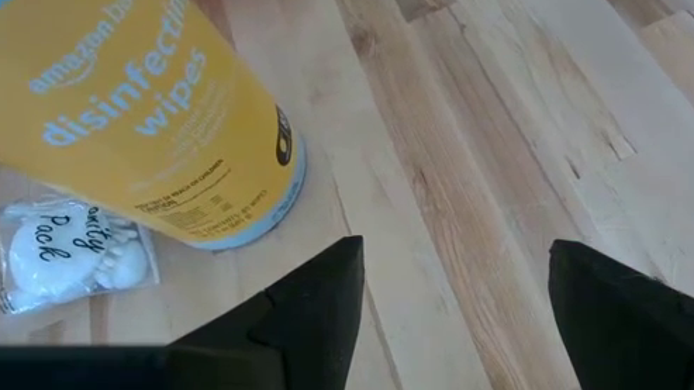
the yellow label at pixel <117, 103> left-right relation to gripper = Left
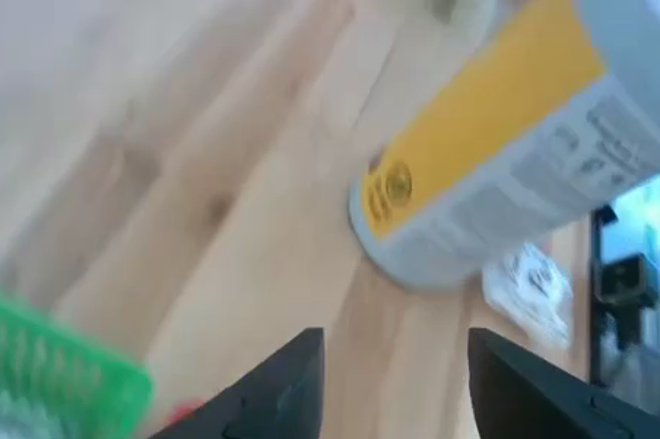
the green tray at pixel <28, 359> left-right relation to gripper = Left
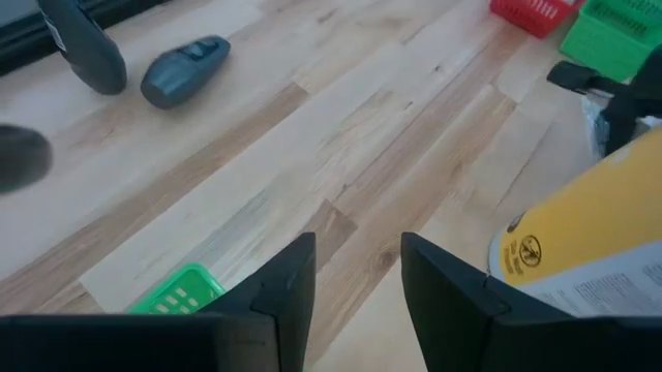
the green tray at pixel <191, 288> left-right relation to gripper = Left
